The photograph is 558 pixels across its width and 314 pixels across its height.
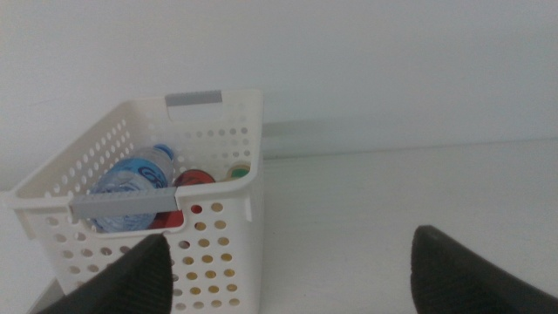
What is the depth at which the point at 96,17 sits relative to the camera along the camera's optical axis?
54.5 centimetres

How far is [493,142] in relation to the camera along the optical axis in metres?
0.627

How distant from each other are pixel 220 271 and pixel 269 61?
36.0cm

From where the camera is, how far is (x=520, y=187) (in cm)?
49.9

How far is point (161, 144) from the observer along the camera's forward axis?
533mm

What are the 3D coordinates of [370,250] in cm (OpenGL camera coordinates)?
(9.6, -9.8, -41.4)

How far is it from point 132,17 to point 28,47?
160 millimetres

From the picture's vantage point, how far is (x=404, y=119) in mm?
618

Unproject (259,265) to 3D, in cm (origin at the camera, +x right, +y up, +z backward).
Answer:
(-1.9, -10.4, -37.9)

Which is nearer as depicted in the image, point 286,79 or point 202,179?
point 202,179

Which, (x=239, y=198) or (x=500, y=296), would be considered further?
(x=239, y=198)

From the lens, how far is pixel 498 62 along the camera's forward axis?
58.0 centimetres

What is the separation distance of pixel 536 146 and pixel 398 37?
0.269 metres

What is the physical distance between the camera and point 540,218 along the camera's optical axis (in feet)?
1.427

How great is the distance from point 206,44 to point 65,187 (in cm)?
29.2

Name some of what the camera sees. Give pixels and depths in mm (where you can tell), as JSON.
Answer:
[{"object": "water bottle", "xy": [131, 182]}, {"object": "red can", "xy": [193, 178]}, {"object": "dustbin", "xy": [221, 217], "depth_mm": 272}, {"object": "yellow tea bottle", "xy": [237, 171]}]

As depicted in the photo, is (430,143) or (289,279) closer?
(289,279)

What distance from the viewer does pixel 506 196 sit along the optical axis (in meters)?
0.481
